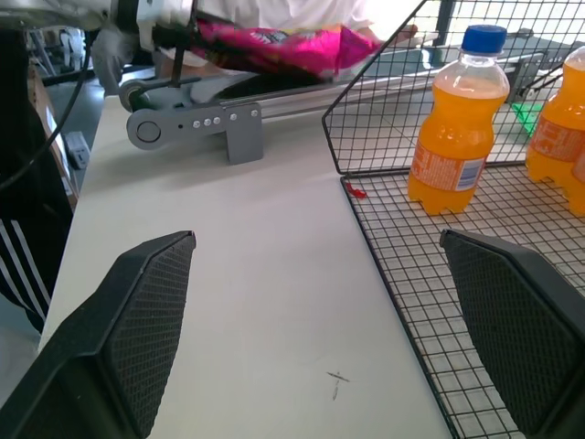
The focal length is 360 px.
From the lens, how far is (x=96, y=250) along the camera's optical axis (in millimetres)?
317

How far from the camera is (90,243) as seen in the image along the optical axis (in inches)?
12.76

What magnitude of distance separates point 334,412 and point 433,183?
0.694 feet

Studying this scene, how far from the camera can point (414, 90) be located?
1.571 ft

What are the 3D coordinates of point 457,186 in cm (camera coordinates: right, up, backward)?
(14.8, 3.0, -31.6)

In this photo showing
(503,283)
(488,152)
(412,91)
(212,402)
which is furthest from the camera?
(412,91)

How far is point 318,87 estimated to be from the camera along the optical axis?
0.426 m

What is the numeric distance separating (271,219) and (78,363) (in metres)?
0.291

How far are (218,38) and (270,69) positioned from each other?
0.069 m

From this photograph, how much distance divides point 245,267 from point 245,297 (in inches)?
1.24

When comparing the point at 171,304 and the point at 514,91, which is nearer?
the point at 171,304

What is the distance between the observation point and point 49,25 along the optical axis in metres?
0.379

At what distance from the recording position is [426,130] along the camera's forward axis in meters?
0.313

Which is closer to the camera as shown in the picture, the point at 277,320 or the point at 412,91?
the point at 277,320

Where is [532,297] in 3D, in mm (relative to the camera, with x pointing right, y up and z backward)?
(44, -14, -65)

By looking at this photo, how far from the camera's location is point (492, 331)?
0.253 ft

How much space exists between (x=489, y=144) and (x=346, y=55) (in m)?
0.190

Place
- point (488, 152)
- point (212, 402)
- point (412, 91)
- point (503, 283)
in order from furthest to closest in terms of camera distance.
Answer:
point (412, 91)
point (488, 152)
point (212, 402)
point (503, 283)

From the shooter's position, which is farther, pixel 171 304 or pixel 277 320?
pixel 277 320

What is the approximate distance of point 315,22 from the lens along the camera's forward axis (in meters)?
0.847

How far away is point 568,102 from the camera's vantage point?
0.336 meters

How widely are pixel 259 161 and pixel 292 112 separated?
71 millimetres

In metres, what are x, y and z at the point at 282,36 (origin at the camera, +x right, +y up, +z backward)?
(-0.006, 0.200, -0.389)
